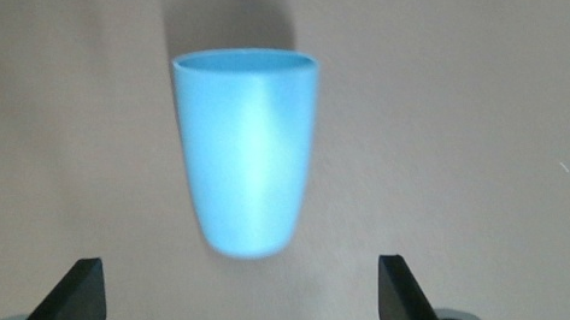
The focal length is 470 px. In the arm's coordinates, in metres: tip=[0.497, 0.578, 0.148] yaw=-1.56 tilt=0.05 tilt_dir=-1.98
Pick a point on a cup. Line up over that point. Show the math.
Cup: pixel (247, 154)
Spot straight below the gripper: (243, 193)
Offset right in the image ≈ 0.003 m
Offset up in the image ≈ 0.022 m
Image right, in the arm's axes = (cos(yaw), sin(yaw)) = (cos(-1.56), sin(-1.56)) = (0.011, -1.000)
Image up, in the arm's axes = (-sin(yaw), cos(yaw)) = (1.000, 0.011)
Move = offset right × image right + offset up × image up = 0.003 × (0.011, -1.000) + 0.022 × (1.000, 0.011) = (0.022, -0.003) m
New position = tip + move = (0.497, 0.578) + (0.022, -0.003) = (0.519, 0.575) m
Length of the move = √(0.022² + (-0.003)²) = 0.022 m
Lined up to begin with (within 0.02 m)? 0.022 ≥ 0.02, so no
